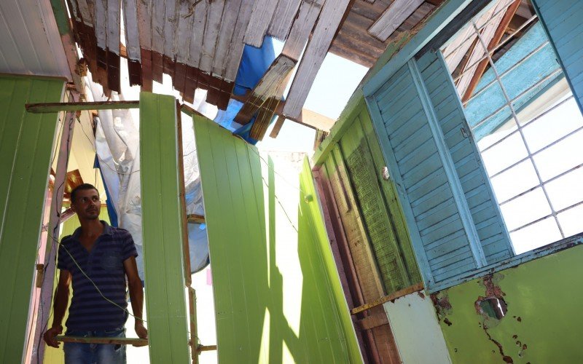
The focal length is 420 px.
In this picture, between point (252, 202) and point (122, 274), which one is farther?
point (252, 202)

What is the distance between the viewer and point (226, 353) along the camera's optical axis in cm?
257

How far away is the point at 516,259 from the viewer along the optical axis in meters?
2.79

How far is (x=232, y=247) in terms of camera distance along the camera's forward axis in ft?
10.0

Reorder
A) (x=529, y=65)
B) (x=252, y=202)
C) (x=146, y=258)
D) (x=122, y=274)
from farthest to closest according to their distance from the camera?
(x=529, y=65) → (x=252, y=202) → (x=122, y=274) → (x=146, y=258)

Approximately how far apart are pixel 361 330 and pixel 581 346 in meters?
2.51

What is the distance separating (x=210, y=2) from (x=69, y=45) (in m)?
1.27

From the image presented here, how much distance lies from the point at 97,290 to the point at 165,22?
228 centimetres

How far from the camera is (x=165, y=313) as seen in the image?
2.42 metres

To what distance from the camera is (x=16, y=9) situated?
308cm

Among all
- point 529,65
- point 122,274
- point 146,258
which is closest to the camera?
point 146,258

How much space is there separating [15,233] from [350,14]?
328cm

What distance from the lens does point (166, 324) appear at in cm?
240

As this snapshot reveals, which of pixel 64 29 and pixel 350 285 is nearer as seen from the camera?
pixel 64 29

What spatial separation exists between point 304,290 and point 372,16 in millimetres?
2598

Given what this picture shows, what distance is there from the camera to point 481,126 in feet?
16.4

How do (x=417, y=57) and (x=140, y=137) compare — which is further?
(x=417, y=57)

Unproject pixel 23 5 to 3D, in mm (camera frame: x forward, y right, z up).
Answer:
(3092, -1986, 1311)

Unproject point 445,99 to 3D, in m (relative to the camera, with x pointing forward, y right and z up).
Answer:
(3.44, 1.27, 0.68)

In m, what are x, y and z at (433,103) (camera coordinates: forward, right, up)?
(3.54, 1.21, 0.67)

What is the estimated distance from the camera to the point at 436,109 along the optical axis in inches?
139

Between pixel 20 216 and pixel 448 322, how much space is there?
3.24m

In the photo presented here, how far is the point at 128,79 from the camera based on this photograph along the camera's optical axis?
441 centimetres
